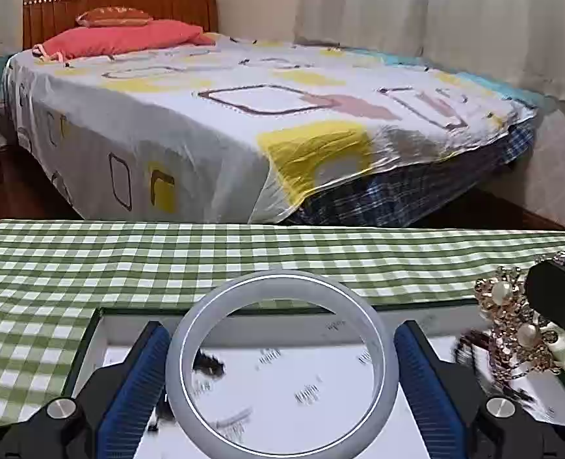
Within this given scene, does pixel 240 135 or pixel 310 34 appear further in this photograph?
pixel 310 34

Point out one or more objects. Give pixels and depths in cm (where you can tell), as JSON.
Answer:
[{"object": "bed", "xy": [258, 120], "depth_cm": 58.4}, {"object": "pale grey-white bangle", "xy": [277, 289]}]

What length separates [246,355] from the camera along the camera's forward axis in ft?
0.92

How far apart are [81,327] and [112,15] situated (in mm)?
2079

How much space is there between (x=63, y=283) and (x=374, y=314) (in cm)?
34.1

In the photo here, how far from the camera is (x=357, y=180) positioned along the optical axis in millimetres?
625

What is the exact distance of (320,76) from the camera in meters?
1.09

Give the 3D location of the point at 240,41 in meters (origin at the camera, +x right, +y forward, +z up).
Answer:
(-0.267, 2.322, 1.184)

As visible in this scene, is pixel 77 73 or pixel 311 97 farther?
pixel 77 73

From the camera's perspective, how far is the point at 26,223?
452mm

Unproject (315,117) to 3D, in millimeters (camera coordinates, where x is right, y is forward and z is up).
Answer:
(53, 625, 180)

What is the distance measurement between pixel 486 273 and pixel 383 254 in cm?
12.4

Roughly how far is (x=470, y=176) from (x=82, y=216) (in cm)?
113.0

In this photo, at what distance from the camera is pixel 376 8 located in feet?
5.47

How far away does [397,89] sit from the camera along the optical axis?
1.06 m

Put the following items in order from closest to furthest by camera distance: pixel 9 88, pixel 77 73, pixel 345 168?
pixel 345 168 < pixel 77 73 < pixel 9 88

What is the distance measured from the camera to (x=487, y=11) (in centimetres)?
131.2

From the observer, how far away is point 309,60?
1.41m
